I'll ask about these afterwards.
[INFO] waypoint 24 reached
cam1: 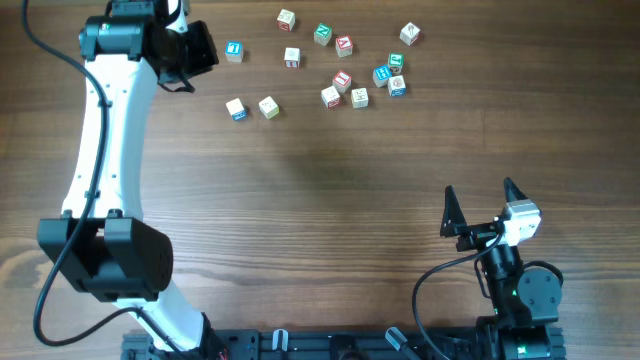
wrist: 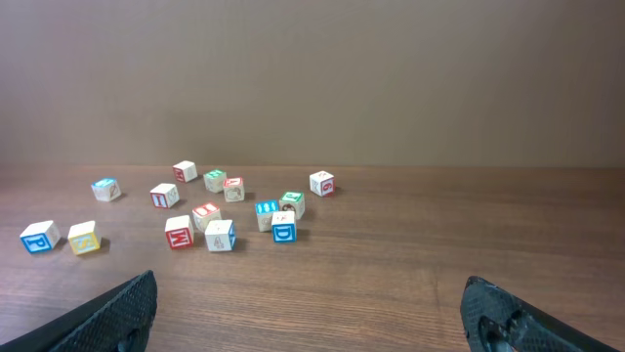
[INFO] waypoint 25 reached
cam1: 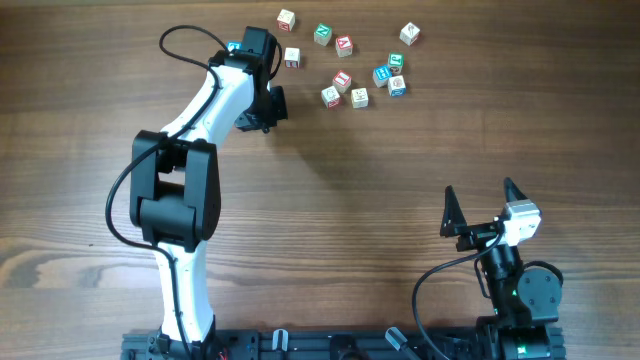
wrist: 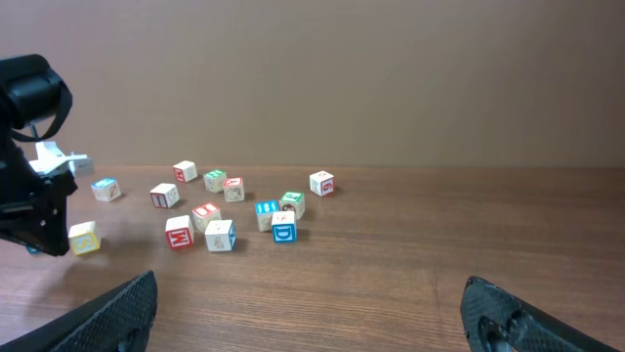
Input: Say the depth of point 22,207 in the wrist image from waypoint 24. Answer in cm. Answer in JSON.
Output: {"value_cm": 55.7}
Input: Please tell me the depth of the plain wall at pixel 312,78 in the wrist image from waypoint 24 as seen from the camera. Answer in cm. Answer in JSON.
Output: {"value_cm": 57.3}
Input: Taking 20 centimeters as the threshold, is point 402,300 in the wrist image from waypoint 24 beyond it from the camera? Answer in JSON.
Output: {"value": true}
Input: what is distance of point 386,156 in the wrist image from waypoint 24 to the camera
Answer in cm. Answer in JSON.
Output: {"value_cm": 61.8}
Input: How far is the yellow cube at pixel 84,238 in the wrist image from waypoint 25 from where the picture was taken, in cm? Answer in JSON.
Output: {"value_cm": 41.7}
